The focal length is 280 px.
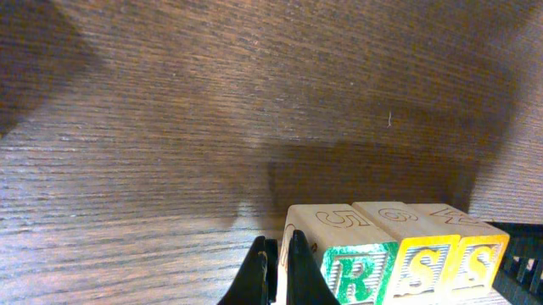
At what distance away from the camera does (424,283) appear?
10.6cm

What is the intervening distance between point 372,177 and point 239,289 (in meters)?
0.082

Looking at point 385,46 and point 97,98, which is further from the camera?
point 385,46

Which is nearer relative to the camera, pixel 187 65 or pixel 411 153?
pixel 187 65

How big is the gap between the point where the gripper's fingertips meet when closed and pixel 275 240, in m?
0.015

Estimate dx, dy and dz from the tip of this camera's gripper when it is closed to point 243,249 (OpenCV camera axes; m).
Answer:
(-0.010, 0.006, 0.017)

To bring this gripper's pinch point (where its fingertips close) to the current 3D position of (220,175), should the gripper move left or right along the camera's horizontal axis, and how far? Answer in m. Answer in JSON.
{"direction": "left", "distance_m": 0.018}

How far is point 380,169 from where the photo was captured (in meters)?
0.125

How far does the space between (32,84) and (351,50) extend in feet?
0.342

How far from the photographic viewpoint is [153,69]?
0.281 feet

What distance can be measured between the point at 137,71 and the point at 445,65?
0.126m

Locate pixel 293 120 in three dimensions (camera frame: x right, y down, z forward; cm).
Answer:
(0.8, -1.2, 10.5)

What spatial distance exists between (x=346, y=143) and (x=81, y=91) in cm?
9.5

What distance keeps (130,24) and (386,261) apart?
11.2 cm

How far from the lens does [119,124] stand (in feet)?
0.284

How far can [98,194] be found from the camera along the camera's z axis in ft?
0.295

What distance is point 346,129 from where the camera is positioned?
114 millimetres

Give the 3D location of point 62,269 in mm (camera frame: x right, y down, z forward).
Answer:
(-71, 39, 92)

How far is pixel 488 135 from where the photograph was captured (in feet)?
0.468

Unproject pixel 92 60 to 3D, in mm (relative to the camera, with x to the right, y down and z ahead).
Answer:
(-52, -27, 80)

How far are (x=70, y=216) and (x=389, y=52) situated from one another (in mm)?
131

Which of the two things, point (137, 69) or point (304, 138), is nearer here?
point (137, 69)

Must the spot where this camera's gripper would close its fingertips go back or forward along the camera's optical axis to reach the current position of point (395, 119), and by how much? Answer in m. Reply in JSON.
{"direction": "forward", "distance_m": 0.025}

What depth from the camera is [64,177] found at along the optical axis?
8.5 centimetres

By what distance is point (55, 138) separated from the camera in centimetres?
8.2
